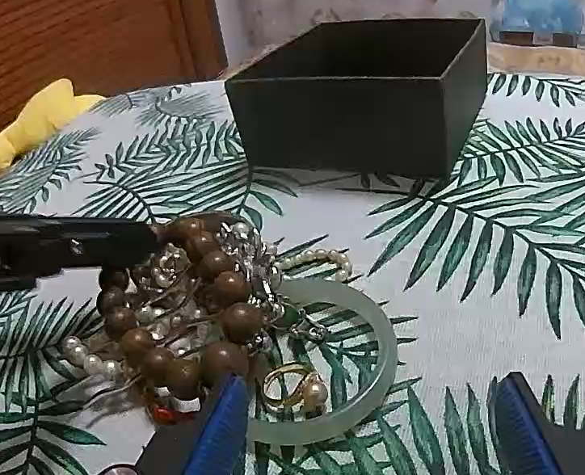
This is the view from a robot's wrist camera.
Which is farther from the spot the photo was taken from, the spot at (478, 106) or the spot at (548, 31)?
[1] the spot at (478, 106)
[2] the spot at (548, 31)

2

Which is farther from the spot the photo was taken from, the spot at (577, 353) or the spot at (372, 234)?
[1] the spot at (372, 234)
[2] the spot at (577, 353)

1

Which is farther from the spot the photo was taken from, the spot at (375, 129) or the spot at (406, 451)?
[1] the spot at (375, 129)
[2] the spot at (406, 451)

1

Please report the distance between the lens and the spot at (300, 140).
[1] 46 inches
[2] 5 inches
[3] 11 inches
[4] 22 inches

3

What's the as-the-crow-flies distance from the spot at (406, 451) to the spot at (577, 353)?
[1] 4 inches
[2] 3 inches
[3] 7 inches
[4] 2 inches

2

